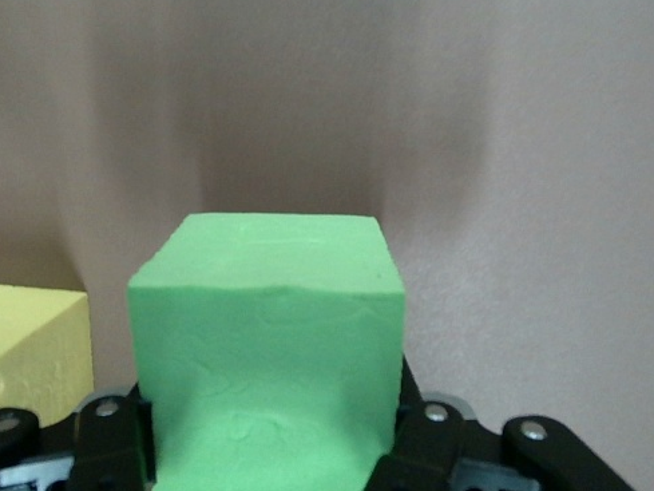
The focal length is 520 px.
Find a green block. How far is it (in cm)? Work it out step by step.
Position in the image: (266, 315)
Endpoints: (135, 356), (400, 356)
Span in the image = 400 - 135 = 265 px
True span ~ 5.7 cm
Depth = focal length * true span / span in the image = 520 * 5.7 / 265 = 11.2 cm
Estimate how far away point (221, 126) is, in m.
0.20
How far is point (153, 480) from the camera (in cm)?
12.0
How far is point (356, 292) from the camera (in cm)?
10.6
